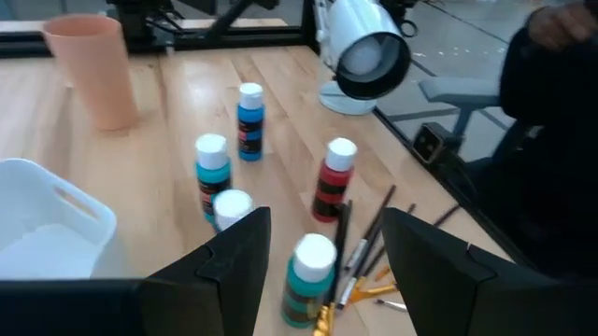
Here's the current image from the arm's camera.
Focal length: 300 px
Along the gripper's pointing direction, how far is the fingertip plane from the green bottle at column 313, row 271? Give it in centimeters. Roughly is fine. 6 cm.
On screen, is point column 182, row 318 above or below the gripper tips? Below.
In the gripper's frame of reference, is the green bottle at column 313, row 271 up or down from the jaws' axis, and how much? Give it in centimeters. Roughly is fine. Down 7 cm.
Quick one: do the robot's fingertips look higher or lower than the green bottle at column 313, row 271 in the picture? Higher.
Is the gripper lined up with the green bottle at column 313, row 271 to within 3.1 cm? No.
